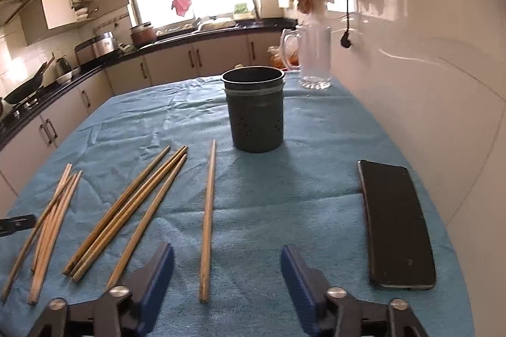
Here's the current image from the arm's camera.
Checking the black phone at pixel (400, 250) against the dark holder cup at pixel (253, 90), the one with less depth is the black phone.
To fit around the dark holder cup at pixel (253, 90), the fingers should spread 7.0 cm.
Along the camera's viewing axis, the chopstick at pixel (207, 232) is 20.9 cm out.
